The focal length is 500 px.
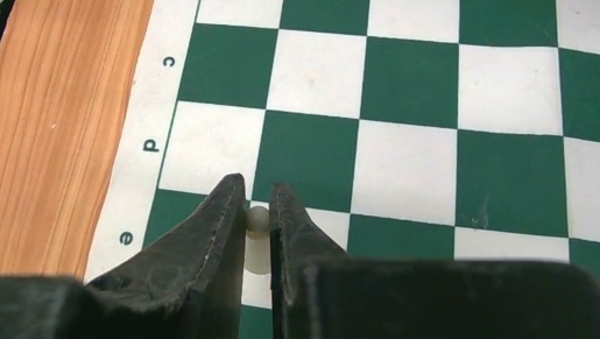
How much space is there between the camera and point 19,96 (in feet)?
0.683

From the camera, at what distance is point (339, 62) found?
0.202m

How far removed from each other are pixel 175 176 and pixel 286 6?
86 mm

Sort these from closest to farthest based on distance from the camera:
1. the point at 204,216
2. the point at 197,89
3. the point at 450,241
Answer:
the point at 204,216
the point at 450,241
the point at 197,89

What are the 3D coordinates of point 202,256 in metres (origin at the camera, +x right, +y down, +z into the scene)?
(-0.018, 0.016, 0.091)

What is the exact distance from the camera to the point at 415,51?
201mm

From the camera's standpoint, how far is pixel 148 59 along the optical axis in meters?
0.208

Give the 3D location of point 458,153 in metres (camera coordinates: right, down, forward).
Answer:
(0.059, -0.006, 0.189)

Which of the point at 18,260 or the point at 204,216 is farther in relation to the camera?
the point at 18,260

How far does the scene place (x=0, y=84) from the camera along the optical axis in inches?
8.30

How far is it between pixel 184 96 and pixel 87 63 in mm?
48

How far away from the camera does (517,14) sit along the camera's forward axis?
20.3cm

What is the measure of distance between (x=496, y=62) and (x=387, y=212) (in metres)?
0.075

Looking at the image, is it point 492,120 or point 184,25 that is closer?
point 492,120

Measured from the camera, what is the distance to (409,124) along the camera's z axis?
0.633 feet

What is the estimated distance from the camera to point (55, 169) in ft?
0.649

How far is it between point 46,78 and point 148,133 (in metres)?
0.057

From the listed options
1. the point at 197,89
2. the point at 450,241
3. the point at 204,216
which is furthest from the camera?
the point at 197,89

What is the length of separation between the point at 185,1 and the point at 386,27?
0.290ft

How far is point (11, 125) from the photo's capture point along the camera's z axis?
205 mm

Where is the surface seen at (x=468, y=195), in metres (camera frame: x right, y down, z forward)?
(0.061, 0.009, 0.184)

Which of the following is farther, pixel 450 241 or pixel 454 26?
pixel 454 26

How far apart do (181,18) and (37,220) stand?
10.2cm
